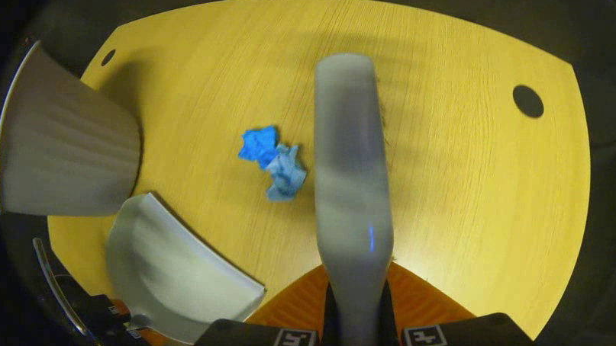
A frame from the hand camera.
The vector from the yellow wood-grain worktop @ (471, 190) to the point at (153, 230) has a length of 0.42 m.
The estimated distance from the point at (263, 83) to the point at (500, 123) is 0.32 m.
Along the camera's viewing axis, the point at (286, 165) is 0.26 m out.
